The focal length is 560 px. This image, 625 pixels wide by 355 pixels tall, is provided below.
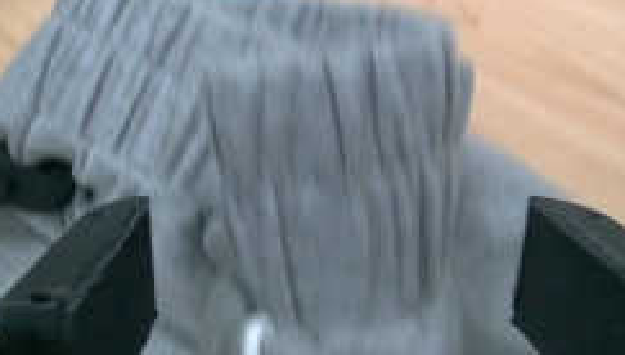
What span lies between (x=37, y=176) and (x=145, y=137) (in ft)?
0.116

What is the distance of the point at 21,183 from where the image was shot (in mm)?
157

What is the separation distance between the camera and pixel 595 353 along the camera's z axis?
78 millimetres

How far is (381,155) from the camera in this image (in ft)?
0.409

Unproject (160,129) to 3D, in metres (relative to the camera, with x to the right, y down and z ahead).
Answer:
(-0.041, -0.013, 0.150)

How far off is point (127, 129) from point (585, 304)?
11.9 centimetres

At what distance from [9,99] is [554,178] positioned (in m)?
0.182

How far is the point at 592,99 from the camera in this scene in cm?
22.7

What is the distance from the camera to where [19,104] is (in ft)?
0.500

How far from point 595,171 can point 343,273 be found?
0.132 m

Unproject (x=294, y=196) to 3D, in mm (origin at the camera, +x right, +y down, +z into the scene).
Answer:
(-4, 4, 119)

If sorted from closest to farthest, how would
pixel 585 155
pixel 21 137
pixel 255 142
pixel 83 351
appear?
pixel 83 351 → pixel 255 142 → pixel 21 137 → pixel 585 155

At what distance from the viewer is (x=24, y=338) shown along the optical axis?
6.1 centimetres

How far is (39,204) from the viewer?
0.164 meters

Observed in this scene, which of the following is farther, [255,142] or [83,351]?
[255,142]

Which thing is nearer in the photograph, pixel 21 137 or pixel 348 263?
pixel 348 263

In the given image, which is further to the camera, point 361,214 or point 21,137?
point 21,137

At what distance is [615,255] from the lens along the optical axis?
3.02 inches

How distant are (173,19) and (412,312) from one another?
10.7cm

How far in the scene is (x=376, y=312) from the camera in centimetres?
12.0

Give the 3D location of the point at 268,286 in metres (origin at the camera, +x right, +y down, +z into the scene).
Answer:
(-0.009, 0.024, 0.119)

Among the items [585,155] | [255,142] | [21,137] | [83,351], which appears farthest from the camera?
[585,155]

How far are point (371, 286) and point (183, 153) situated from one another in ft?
0.200
